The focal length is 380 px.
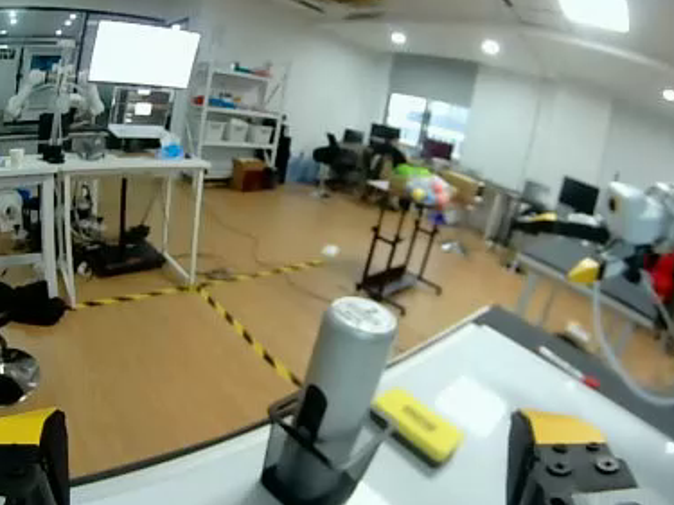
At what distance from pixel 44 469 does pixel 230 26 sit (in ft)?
17.05

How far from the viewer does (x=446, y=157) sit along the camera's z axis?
5159 mm

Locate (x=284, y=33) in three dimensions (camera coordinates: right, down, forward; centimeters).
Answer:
(-64.1, -301.3, 457.5)

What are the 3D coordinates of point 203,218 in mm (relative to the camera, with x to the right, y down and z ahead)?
(-1198, -312, 3293)

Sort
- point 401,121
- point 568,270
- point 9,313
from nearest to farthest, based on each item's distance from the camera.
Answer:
1. point 9,313
2. point 568,270
3. point 401,121

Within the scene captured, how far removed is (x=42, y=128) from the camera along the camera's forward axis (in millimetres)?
2026

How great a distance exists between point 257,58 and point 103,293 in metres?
3.93

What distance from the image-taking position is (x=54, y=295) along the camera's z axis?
4.890ft

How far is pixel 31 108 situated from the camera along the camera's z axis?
8.829ft

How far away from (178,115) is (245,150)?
39.32 inches

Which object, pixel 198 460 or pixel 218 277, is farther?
pixel 218 277

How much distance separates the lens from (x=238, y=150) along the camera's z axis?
4726 millimetres

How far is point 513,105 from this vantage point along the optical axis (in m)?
4.45

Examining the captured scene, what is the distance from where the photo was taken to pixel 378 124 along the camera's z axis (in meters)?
5.52

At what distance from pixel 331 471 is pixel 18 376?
149.1 cm

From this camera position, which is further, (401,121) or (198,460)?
(401,121)

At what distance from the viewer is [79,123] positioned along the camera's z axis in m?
2.46

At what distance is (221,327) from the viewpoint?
1.82 meters

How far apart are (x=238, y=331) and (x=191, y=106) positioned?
3529mm

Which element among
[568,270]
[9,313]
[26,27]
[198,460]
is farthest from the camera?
[26,27]

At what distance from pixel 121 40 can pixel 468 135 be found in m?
4.63

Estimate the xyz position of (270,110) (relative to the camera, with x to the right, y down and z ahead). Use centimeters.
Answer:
(-88.7, -197.1, 496.0)

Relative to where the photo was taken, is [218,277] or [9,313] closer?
[9,313]
